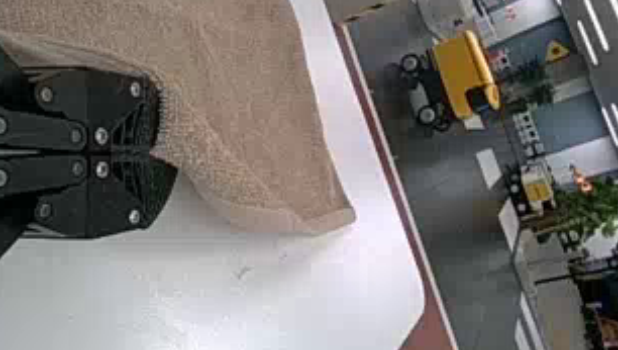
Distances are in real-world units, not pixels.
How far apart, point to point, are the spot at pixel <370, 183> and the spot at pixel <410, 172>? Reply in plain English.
Straight-line distance, the spot at pixel <370, 183> to the spot at pixel <410, 172>: 301.3 cm.
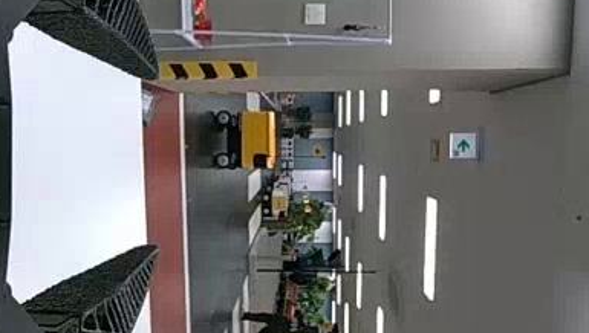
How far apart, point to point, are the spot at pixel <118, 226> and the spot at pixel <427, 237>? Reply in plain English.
Straight-line distance, the spot at pixel <118, 226> to the spot at pixel <427, 237>: 428.8 cm.
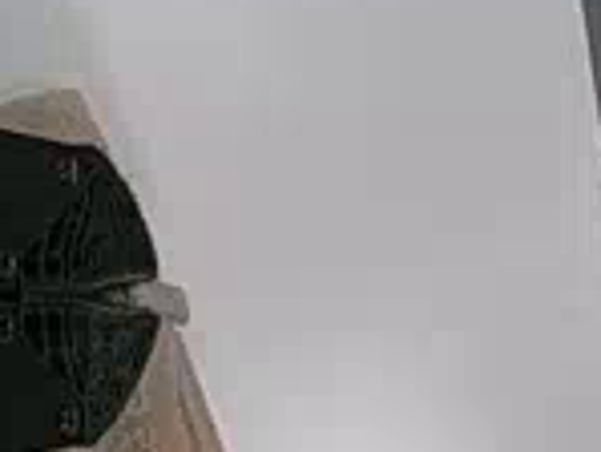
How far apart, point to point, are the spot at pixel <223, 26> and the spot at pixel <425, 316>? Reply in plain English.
Straight-line distance, the spot at pixel <223, 26> to the spot at pixel <425, 316>: 12.7 cm.
